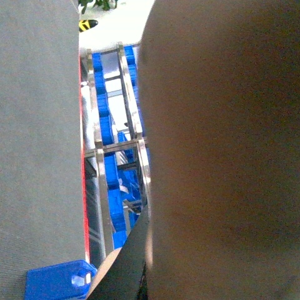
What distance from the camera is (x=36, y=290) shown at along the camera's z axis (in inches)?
12.96

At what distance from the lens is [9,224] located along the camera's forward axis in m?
0.334

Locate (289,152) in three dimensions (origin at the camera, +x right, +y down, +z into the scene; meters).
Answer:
(0.025, 0.000, 0.044)

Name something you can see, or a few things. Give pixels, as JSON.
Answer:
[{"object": "steel shelf", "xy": [133, 150]}]

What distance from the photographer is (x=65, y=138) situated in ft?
2.093

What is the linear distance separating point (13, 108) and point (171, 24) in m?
0.440

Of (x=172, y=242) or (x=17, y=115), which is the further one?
(x=17, y=115)

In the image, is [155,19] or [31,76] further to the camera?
[31,76]

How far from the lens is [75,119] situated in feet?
2.533

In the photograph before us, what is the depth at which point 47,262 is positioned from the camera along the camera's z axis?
1.325 feet

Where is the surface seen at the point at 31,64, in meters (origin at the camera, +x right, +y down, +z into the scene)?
(-0.251, -0.182, 0.536)

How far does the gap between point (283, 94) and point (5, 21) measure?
55.8 centimetres

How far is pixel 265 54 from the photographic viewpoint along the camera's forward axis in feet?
0.137

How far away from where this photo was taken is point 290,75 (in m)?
0.042

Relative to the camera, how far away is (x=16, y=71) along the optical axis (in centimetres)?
46.3

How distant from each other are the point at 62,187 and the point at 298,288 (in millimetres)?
541

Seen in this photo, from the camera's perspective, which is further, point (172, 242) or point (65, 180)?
point (65, 180)

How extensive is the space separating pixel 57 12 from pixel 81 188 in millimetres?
603
